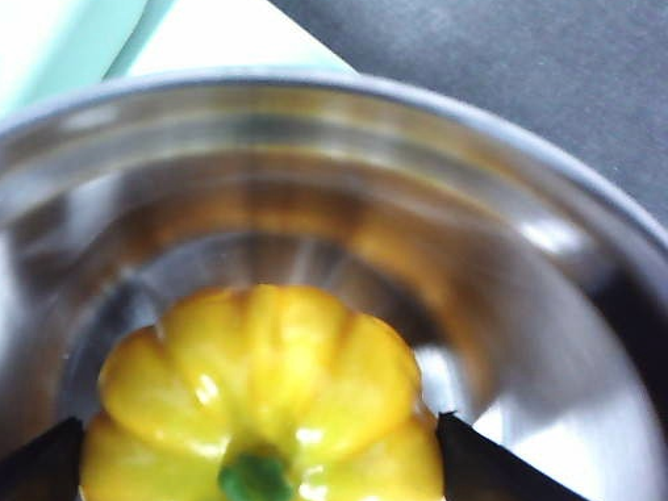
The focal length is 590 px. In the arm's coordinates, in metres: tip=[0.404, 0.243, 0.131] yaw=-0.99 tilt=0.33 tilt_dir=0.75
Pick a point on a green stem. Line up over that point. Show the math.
Green stem: pixel (254, 485)
Going straight down, the gripper lands at: (262, 436)
Offset right in the picture ≈ -0.001 m
Offset up in the picture ≈ -0.001 m
Picture right, in the arm's axes = (cos(yaw), sin(yaw)) = (cos(-0.99), sin(-0.99)) = (0.549, -0.836)
Picture up, in the arm's axes = (-sin(yaw), cos(yaw)) = (0.836, 0.549)
Move = offset right * picture right + offset up * picture up = -0.001 * (0.549, -0.836) + (-0.001) * (0.836, 0.549) = (-0.001, 0.000) m
Target = tip + move = (0.404, 0.243) + (-0.001, 0.000) = (0.403, 0.243) m
Distance to move = sqrt((-0.001)^2 + 0.000^2) = 0.001 m
Lined up before the move (within 0.02 m)? 0.001 < 0.02, so yes
